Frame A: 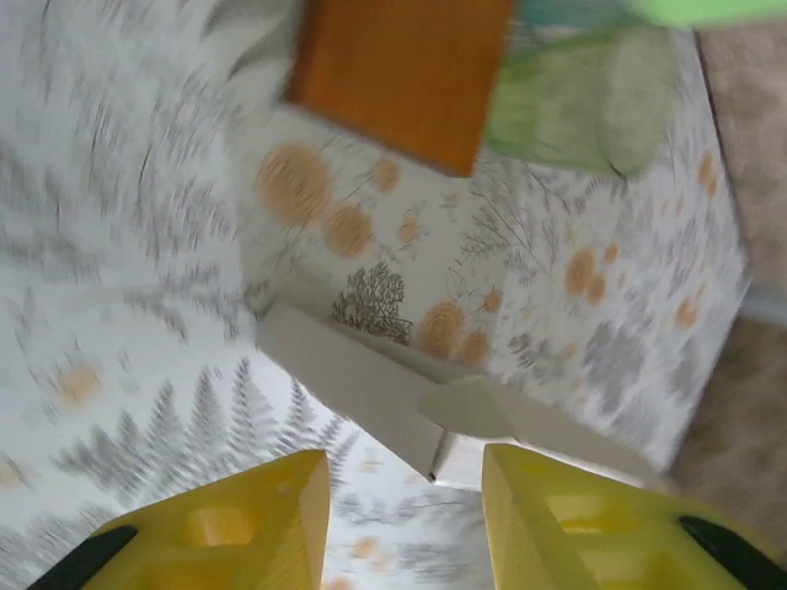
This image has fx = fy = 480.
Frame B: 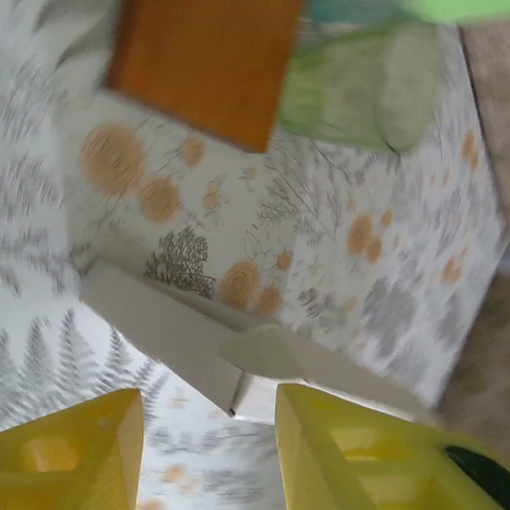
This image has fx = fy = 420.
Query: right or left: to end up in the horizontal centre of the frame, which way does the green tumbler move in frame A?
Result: left
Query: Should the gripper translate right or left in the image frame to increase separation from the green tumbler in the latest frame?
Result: left
